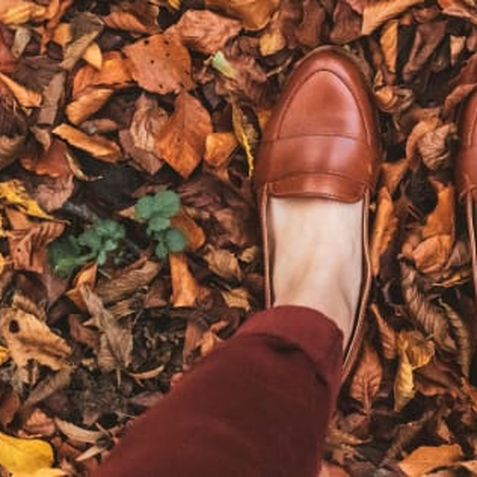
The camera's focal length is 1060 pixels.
(1) What's the minimum gripper opening that fits around the brown leather loafer at [320, 153]? Tell me briefly.
Solution: The true width of the brown leather loafer at [320, 153] is 9.4cm.
(2) From this vantage point, how far off is the green plant sprout at [116, 236]? Tell me briefly.
Solution: The green plant sprout at [116, 236] has a depth from the camera of 81.0cm.
(3) Whats the length of the green plant sprout at [116, 236]
Tell me briefly.
Solution: In real life, the green plant sprout at [116, 236] is about 10.7cm long.
(4) Estimate the actual length of the brown leather loafer at [320, 153]. Tell me briefly.
Solution: Along its longest axis, the brown leather loafer at [320, 153] measures 25.1cm.
